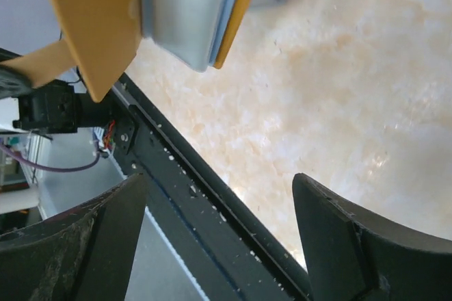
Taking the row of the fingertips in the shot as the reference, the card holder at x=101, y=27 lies above it.
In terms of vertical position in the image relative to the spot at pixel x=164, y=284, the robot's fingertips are further up.
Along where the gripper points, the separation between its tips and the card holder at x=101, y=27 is 3.6 in.
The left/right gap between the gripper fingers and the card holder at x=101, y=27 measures 2.9 in to the left.
